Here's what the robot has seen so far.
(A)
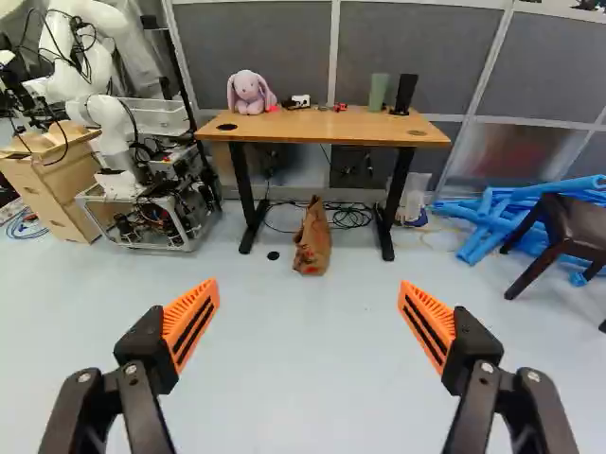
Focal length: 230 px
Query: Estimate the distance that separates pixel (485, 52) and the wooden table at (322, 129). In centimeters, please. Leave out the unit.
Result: 107
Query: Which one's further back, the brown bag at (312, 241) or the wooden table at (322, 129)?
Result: brown bag
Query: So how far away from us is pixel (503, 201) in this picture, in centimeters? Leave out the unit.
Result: 154
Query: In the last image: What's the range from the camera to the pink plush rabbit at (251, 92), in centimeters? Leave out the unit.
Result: 111
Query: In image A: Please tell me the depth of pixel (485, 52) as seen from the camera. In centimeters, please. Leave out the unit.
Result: 120
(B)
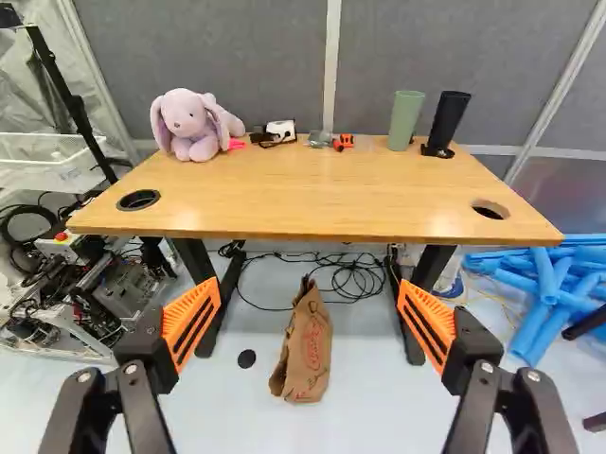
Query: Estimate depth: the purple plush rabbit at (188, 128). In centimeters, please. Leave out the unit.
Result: 63
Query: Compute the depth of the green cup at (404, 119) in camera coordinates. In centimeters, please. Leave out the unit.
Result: 71
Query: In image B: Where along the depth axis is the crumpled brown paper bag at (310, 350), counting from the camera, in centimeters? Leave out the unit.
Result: 79
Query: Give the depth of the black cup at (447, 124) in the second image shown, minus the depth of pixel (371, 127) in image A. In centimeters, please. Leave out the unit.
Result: -29
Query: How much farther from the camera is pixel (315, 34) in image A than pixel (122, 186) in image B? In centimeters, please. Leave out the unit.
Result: 61
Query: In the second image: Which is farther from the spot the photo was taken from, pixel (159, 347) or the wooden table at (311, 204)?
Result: wooden table at (311, 204)
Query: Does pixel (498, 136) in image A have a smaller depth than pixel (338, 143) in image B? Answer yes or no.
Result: no
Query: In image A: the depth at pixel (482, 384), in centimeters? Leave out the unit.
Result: 10
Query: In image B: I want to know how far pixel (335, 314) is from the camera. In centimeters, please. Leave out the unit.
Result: 110
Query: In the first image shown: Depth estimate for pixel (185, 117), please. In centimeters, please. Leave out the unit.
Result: 125
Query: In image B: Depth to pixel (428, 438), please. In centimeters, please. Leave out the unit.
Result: 75
